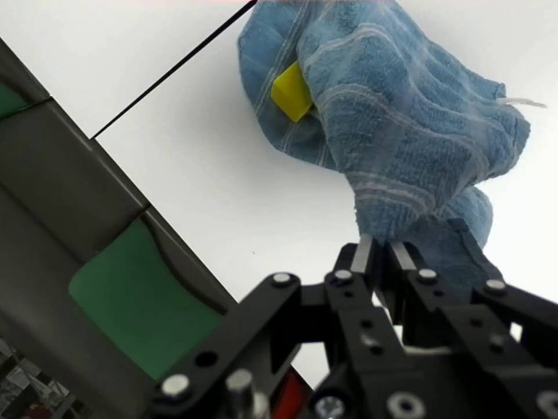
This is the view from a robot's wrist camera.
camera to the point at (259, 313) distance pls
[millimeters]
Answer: 110 mm
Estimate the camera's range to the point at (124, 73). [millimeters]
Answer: 627 mm
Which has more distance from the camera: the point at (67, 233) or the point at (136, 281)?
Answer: the point at (67, 233)
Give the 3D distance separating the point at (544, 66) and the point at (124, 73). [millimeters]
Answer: 573 mm
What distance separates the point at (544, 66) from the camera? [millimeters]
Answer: 437 mm
